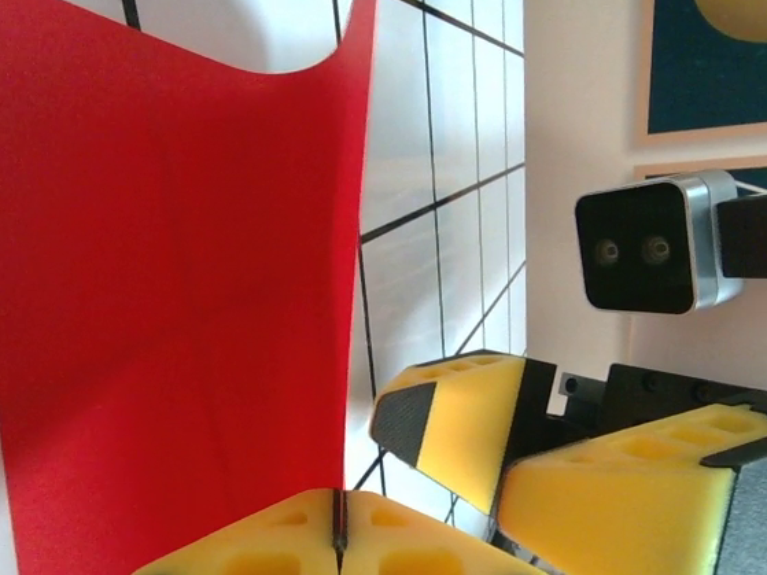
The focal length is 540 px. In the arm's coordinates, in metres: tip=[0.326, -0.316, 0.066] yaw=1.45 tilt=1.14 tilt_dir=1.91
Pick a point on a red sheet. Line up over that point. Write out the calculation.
Red sheet: at (170, 331)
Spot straight below the gripper: (118, 471)
Offset right in the image ≈ 0.015 m
Offset up in the image ≈ 0.030 m
Image right, in the arm's axes = (cos(yaw), sin(yaw)) = (cos(1.45), sin(1.45)) = (0.121, 0.993)
Image up, in the arm's axes = (-sin(yaw), cos(yaw)) = (-0.993, 0.121)
Move = offset right · image right + offset up · image up = 0.015 · (0.121, 0.993) + 0.030 · (-0.993, 0.121) = (-0.028, 0.019) m
New position = tip + move = (0.326, -0.316) + (-0.028, 0.019) = (0.298, -0.297) m
Distance to move = √((-0.028)² + 0.019²) = 0.034 m
Lined up to begin with (within 0.02 m)? 0.034 ≥ 0.02, so no
